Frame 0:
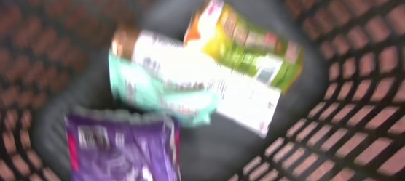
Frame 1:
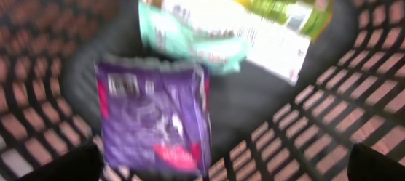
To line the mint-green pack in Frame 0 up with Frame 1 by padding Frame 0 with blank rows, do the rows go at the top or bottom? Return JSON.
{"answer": "bottom"}

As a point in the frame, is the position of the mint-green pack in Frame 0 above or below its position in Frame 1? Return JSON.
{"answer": "below"}

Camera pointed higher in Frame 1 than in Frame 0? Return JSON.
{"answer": "no"}

